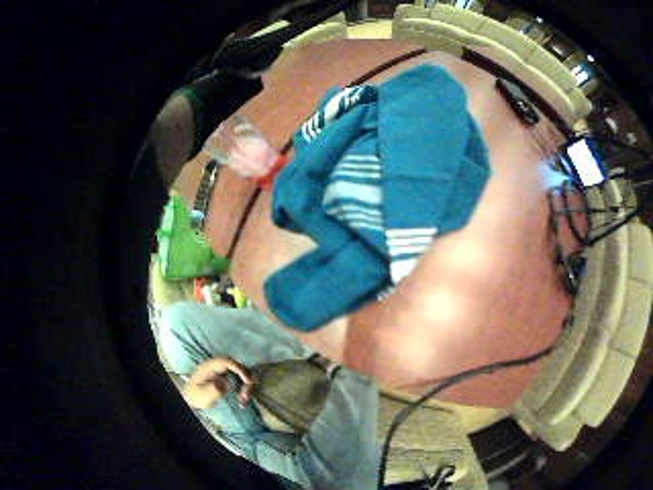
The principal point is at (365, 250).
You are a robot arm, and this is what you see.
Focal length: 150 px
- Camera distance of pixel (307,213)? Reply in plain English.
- In this image, the depth of pixel (307,213) is roughly 15.2 centimetres.
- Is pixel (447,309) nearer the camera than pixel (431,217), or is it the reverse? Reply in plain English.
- Comparing how far pixel (447,309) and pixel (431,217) are from the camera, the nearer is pixel (431,217).
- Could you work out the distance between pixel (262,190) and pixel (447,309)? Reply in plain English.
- As the crow flies, pixel (262,190) to pixel (447,309) is 29.3 centimetres.
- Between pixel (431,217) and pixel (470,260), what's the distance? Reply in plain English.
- The distance from pixel (431,217) to pixel (470,260) is 8.7 centimetres.
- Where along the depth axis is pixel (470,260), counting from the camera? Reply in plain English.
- The camera depth at pixel (470,260) is 16.8 centimetres.
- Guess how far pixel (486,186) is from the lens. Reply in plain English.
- The camera sees pixel (486,186) at a depth of 16.6 centimetres.
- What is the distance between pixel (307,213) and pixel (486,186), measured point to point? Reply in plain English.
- The vector from pixel (307,213) to pixel (486,186) has a length of 23.3 centimetres.
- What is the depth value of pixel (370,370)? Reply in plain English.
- Pixel (370,370) is at a depth of 17.0 centimetres.
